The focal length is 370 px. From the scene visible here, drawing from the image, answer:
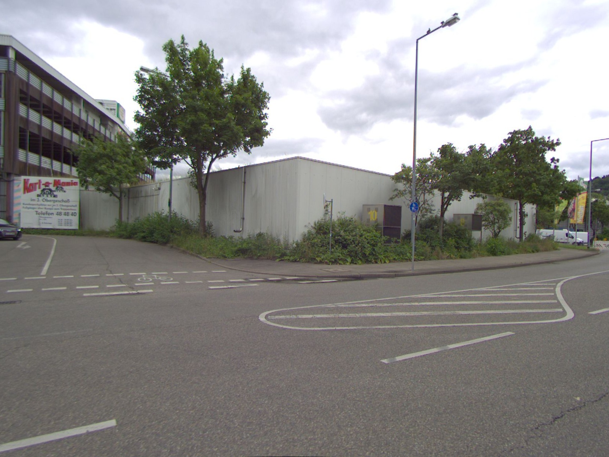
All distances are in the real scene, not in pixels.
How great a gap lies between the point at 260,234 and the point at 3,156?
28.7 m

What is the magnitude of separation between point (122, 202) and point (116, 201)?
526 millimetres

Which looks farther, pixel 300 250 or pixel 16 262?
pixel 300 250

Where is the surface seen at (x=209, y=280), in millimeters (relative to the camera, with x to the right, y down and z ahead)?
(-2771, 1463, 10818)

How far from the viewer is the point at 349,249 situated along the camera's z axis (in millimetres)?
17004

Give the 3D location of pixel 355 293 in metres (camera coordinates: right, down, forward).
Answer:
(1.25, 1.53, 9.30)

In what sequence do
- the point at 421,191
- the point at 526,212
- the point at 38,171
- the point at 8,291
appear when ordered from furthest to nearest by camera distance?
the point at 526,212
the point at 38,171
the point at 421,191
the point at 8,291

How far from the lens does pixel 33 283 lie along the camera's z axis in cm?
899

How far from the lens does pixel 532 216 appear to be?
41.8 meters

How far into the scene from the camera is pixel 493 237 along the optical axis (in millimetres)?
25359

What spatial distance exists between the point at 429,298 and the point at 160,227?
19.8 meters

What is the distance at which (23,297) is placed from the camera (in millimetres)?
7547

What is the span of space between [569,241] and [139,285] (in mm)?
54064

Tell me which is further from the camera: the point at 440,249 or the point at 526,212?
the point at 526,212

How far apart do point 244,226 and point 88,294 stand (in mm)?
12897

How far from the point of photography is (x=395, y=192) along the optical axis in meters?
21.7

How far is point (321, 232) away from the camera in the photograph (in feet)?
59.3

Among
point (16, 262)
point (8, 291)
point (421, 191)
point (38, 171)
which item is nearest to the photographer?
point (8, 291)

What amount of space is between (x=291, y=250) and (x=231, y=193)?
21.8 feet

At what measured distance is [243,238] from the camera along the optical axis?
18625 millimetres

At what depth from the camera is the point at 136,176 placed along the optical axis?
36.0 metres

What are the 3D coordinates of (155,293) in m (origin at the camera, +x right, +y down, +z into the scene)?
(-3.47, 1.46, 8.58)

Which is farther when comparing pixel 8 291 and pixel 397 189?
pixel 397 189
